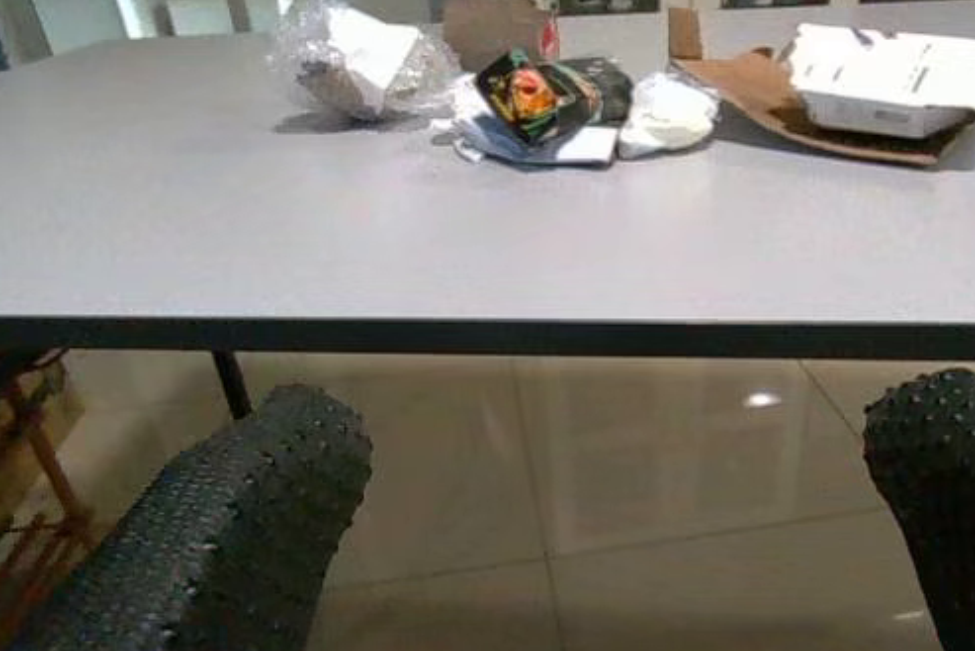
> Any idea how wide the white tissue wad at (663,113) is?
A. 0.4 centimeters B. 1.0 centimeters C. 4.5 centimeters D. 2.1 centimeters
C
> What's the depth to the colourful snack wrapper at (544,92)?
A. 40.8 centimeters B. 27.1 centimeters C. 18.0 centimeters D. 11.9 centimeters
A
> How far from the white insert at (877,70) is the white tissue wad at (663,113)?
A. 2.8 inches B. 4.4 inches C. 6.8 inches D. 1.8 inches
B
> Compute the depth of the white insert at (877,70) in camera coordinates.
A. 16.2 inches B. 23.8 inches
A
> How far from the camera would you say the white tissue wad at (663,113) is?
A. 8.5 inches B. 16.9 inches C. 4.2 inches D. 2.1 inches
B
